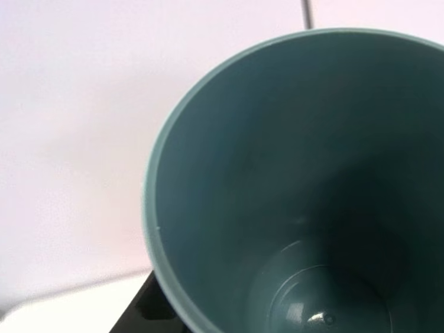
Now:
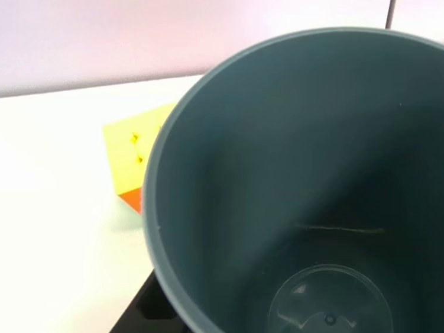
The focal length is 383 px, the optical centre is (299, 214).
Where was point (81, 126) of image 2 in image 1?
[103, 317]
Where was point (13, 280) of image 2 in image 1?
out of view
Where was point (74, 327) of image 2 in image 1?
out of view
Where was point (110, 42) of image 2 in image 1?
[125, 251]
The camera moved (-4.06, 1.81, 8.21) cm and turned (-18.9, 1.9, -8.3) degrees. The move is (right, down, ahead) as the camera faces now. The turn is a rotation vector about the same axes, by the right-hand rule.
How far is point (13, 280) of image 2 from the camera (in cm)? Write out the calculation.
Match in image 1: out of view, so can't triangulate
Depth ~ 27.8 cm
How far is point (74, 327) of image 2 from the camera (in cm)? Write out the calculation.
Match in image 1: out of view, so can't triangulate
Depth ~ 26.3 cm
